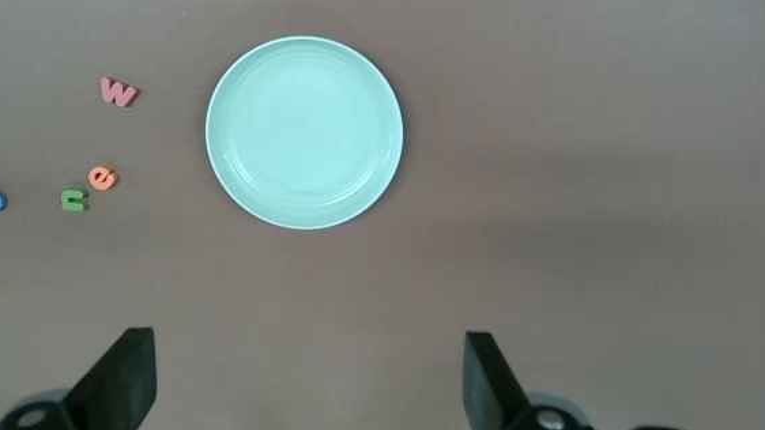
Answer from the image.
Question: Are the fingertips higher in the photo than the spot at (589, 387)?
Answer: Yes.

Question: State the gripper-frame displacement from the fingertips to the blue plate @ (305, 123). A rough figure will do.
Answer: In the tool frame, the blue plate @ (305, 123) is offset from the fingertips by 3 cm to the left, 4 cm up and 39 cm forward.

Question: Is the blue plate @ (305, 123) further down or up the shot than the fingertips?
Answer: The blue plate @ (305, 123) is further up in the shot.

